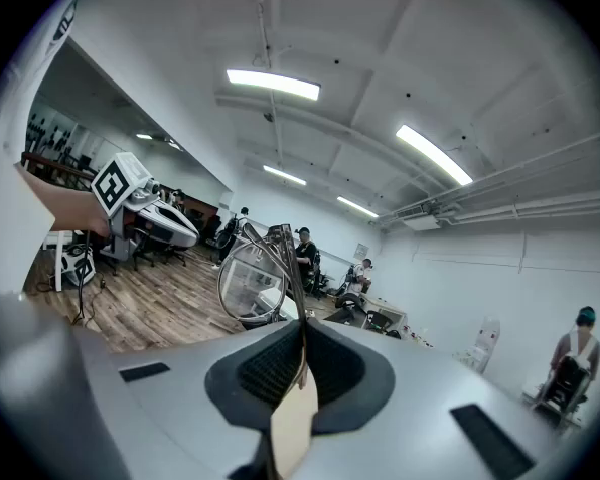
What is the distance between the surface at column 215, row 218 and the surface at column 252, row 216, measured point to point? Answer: around 1.21 m
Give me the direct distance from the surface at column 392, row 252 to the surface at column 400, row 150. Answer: around 3.05 m
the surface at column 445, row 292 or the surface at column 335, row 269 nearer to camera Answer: the surface at column 445, row 292
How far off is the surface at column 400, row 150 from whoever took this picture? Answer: around 2.16 m
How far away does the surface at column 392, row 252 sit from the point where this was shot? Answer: around 4.22 m
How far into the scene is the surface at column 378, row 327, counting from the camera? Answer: around 2.35 m
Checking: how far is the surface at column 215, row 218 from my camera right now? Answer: around 4.63 m
